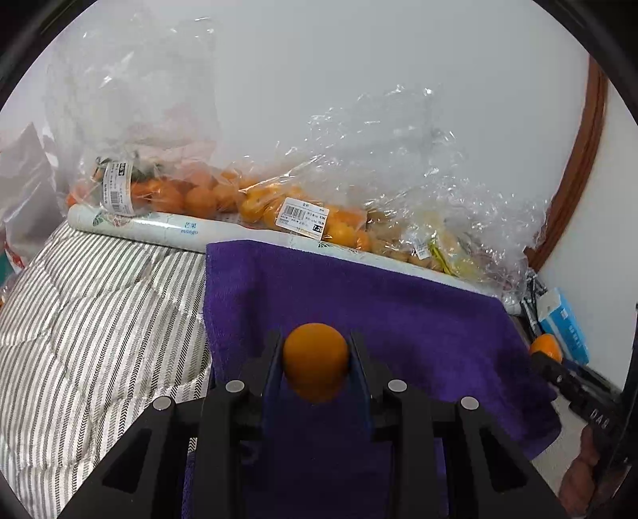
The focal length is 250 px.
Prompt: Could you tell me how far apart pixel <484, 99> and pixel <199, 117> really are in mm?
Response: about 435 millimetres

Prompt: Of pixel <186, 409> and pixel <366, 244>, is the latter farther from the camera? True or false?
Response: true

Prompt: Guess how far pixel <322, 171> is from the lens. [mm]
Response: about 280 millimetres

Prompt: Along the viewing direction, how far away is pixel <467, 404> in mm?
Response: about 62 millimetres

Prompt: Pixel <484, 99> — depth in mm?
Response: about 256 millimetres

